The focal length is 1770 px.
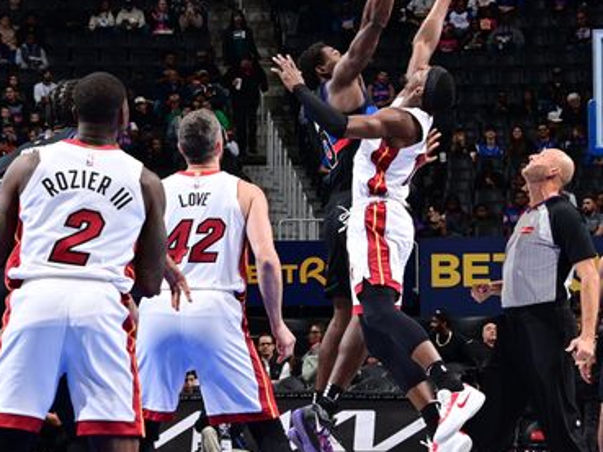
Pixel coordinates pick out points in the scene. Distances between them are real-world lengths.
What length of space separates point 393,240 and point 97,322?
3.53m

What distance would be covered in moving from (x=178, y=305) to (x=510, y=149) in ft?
56.2

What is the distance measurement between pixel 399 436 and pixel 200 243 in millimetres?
9569

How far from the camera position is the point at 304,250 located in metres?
22.3

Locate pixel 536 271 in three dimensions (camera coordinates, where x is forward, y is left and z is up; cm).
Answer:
(981, -131, -26)

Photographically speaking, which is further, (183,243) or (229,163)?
(229,163)

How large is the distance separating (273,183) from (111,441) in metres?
18.5

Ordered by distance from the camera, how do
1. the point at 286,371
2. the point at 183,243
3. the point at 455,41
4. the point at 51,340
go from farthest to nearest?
the point at 455,41 → the point at 286,371 → the point at 183,243 → the point at 51,340

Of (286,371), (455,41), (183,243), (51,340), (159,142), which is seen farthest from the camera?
(455,41)

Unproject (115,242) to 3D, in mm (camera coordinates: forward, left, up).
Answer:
(6883, 720, -63)

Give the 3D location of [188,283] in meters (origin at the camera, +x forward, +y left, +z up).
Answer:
(8.66, 0.55, -0.28)

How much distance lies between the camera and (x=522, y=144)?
2507cm

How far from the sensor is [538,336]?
978 centimetres

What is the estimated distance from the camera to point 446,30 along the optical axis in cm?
2924

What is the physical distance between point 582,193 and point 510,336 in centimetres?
1425

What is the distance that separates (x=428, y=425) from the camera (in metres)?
9.87

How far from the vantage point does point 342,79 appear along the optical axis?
9.58 metres

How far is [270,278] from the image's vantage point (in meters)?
8.70

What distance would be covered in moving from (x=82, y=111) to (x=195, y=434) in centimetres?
1205

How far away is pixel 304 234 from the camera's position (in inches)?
923

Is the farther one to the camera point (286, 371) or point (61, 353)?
point (286, 371)

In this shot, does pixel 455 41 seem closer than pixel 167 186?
No

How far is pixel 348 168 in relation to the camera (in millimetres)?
10467
